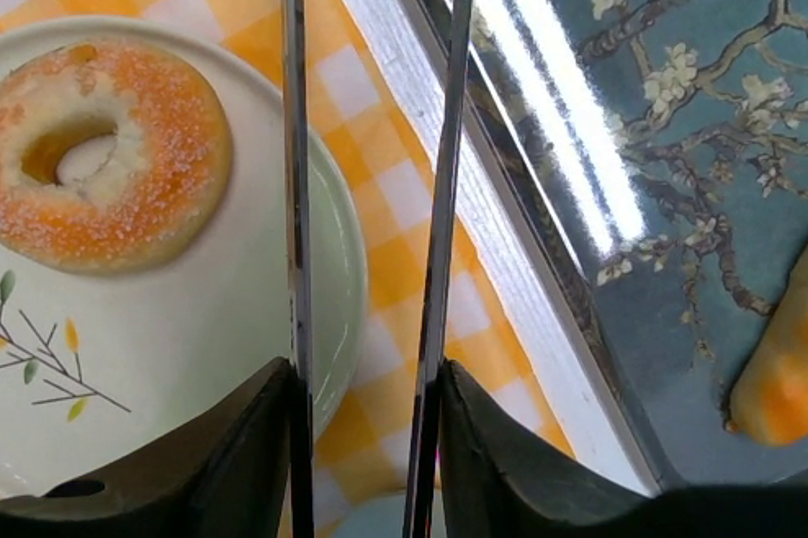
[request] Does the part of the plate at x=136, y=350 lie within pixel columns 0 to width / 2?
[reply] Yes.
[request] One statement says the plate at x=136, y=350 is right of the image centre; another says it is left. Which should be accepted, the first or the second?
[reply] The second.
